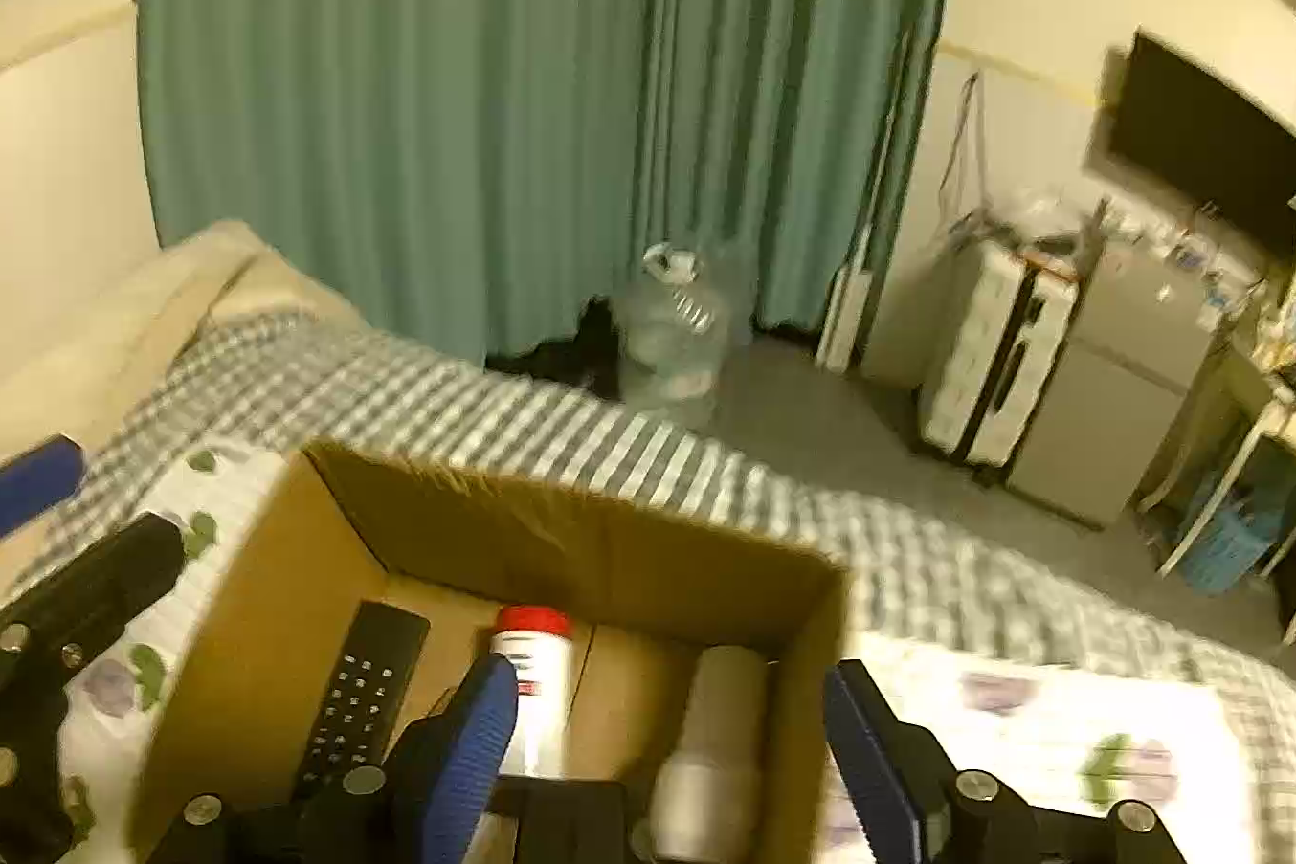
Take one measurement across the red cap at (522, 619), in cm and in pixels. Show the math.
True size ≈ 3.4 cm
Endpoints: (497, 617), (569, 623)
Size in the image = √((569 − 497)² + (623 − 617)²) = 72 px
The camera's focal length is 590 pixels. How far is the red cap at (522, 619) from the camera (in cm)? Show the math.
Distance from the camera = focal length × true size ÷ size in the image = 590 × 3.4 ÷ 72 = 27.9 cm
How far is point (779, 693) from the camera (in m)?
0.238
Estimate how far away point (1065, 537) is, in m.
1.419
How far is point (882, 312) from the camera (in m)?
1.797
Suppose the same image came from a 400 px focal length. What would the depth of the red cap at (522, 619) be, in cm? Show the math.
Distance from the camera = focal length × true size ÷ size in the image = 400 × 3.4 ÷ 72 = 18.9 cm
